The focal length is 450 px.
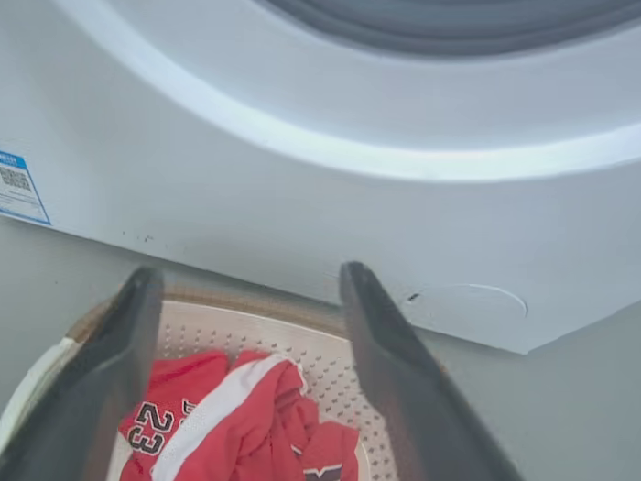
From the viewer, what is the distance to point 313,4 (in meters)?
0.249

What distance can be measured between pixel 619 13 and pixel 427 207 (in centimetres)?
15.5

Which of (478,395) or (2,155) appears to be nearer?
(2,155)

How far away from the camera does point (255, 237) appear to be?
40.7 centimetres

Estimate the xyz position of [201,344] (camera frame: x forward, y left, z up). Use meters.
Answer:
(0.373, 0.102, -0.089)

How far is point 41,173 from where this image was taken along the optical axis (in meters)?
0.371

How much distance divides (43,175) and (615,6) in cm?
41.7

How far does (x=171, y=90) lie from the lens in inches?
11.31

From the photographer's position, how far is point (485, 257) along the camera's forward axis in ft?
1.263

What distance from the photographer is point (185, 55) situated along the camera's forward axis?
0.282m

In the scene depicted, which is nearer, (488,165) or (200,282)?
(488,165)

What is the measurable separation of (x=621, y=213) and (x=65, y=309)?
0.489 metres

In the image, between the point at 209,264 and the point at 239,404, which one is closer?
the point at 239,404

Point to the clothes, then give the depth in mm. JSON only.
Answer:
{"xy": [229, 473], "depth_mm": 317}

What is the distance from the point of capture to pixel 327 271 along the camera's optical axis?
1.440ft

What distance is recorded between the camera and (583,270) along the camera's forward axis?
38.2cm

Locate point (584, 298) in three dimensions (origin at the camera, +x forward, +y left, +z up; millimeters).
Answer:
(413, -225, -50)

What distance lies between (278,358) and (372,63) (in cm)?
24.0
